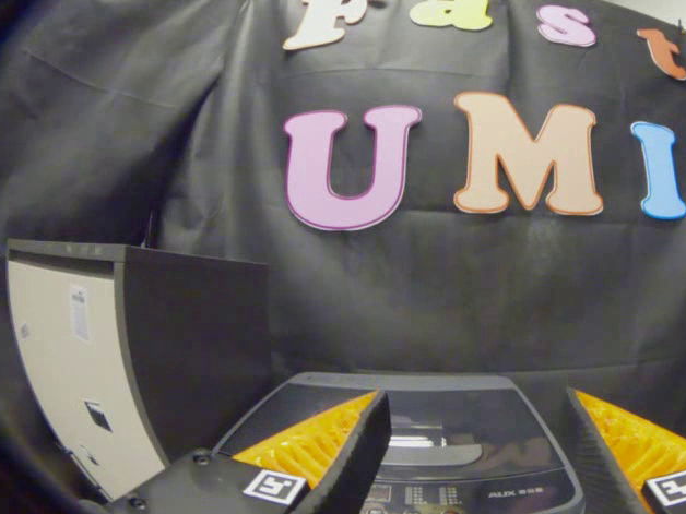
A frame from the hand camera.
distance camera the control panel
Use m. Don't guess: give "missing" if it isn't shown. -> 0.228
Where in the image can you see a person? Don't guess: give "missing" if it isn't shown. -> missing
